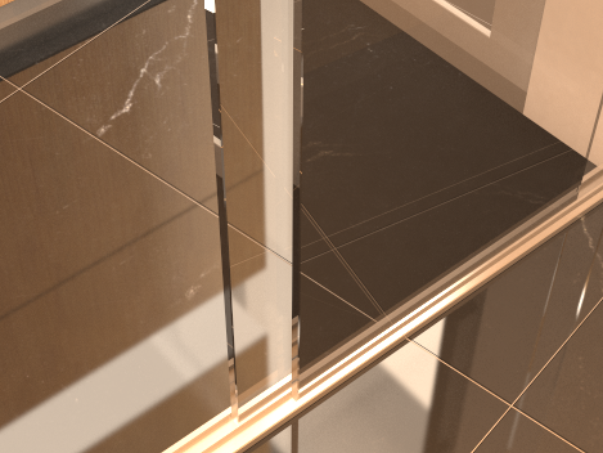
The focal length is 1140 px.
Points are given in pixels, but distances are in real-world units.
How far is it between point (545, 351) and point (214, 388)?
2.02 feet

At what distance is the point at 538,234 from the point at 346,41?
0.94 m

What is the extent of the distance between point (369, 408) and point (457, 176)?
1.47ft

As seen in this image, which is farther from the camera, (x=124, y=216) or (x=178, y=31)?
(x=178, y=31)

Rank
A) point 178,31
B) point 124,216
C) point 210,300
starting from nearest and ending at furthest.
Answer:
point 210,300 < point 124,216 < point 178,31

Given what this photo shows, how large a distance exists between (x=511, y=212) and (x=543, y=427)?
1.31ft

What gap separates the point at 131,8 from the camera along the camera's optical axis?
2.82 m

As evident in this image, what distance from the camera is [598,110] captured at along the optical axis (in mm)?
2144

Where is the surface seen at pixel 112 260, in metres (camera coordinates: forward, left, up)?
(2.28, 0.38, -0.07)

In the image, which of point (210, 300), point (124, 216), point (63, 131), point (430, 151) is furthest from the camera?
point (63, 131)

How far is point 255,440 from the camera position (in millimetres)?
1993

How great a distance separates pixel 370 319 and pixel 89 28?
3.83 ft

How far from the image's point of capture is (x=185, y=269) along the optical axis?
2264 mm

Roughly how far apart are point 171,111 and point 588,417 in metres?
1.12

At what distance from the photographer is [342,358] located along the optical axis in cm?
206

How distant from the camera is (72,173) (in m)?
2.44

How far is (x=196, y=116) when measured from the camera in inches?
101

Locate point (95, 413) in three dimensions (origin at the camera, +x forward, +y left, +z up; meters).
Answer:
(2.04, 0.37, -0.34)

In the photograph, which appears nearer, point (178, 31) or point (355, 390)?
point (355, 390)

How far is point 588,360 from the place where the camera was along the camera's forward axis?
2.13 metres

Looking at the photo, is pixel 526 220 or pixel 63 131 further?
pixel 63 131

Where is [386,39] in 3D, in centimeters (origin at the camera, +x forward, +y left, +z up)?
(155, -11, 25)

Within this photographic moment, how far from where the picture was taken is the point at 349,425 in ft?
6.66
